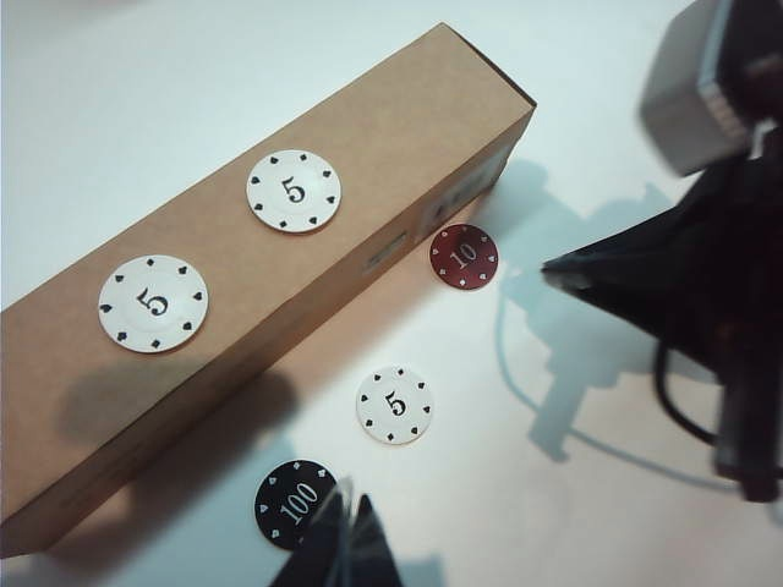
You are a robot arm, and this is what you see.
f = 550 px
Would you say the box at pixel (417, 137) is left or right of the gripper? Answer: Hmm, right.
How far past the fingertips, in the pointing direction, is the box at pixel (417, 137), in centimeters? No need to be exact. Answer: Roughly 19 centimeters.
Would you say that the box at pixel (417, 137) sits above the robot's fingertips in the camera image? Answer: Yes.
